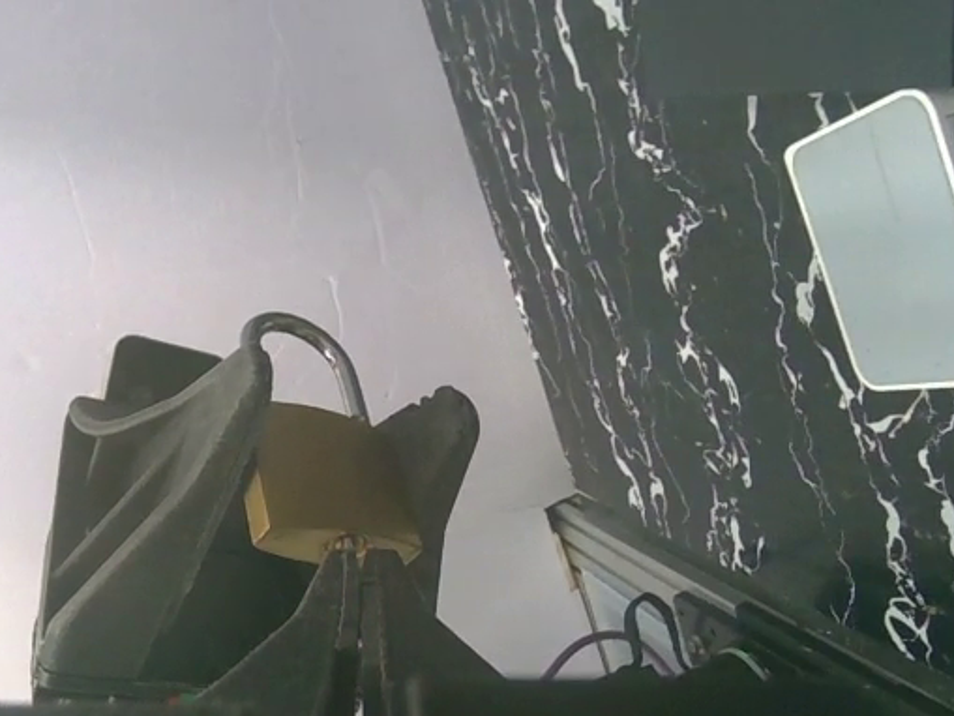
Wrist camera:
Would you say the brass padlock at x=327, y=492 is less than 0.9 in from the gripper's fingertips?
Yes.
